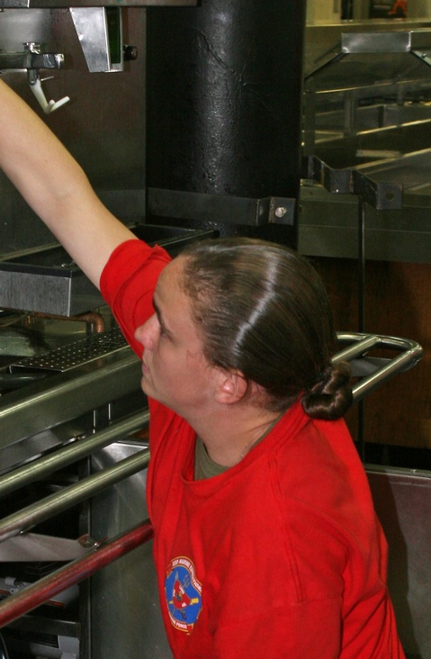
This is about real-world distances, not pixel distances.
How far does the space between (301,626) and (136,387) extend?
0.89 metres

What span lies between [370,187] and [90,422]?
1.79 m

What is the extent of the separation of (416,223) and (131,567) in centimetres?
222

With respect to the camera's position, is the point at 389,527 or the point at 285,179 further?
the point at 285,179

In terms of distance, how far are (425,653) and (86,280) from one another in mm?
869

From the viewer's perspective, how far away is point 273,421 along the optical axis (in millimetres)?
1643

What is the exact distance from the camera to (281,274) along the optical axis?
158 cm

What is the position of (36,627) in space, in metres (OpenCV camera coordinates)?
(-0.34, 0.57, 2.65)

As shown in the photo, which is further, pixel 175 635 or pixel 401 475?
pixel 401 475

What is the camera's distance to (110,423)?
7.53 ft

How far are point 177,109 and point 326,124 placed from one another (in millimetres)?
1813

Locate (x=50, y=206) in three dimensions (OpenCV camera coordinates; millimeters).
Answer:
(-236, -175, 2036)

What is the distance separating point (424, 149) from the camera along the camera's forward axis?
5.22 meters

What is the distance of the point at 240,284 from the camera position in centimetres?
157

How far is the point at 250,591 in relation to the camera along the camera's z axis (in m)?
1.50

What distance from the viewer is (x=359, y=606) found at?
1650 millimetres

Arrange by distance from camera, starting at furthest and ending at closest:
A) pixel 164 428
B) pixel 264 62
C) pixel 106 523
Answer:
pixel 264 62
pixel 106 523
pixel 164 428

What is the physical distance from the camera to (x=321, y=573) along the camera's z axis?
153 centimetres

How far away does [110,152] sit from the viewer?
9.75ft

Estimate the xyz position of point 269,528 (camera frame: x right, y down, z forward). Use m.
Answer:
(0.06, 0.21, 1.51)

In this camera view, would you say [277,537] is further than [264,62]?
No

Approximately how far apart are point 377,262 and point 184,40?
58.8 inches

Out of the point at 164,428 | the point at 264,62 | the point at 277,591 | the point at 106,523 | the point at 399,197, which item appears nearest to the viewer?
the point at 277,591
